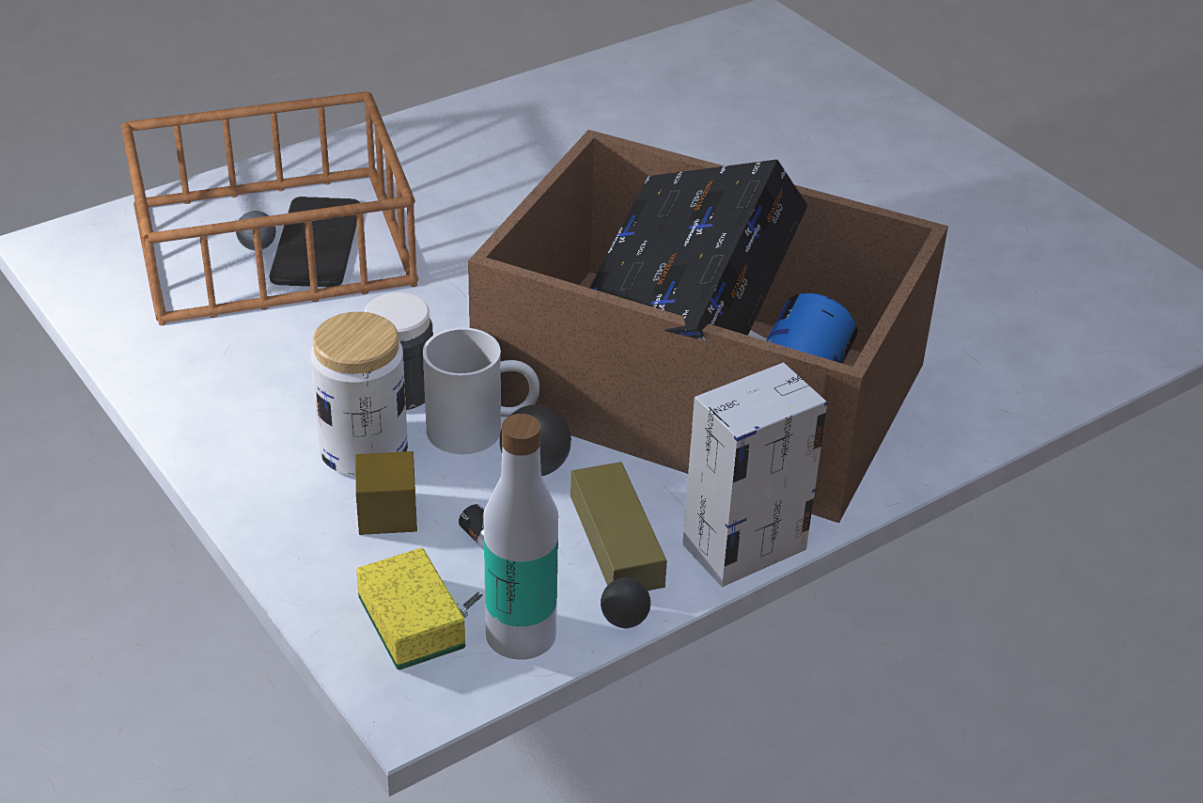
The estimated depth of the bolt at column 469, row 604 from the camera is 1.54 m.
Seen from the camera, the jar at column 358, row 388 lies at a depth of 1.60 m.
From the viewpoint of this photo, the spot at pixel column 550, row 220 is 1.78 m away.
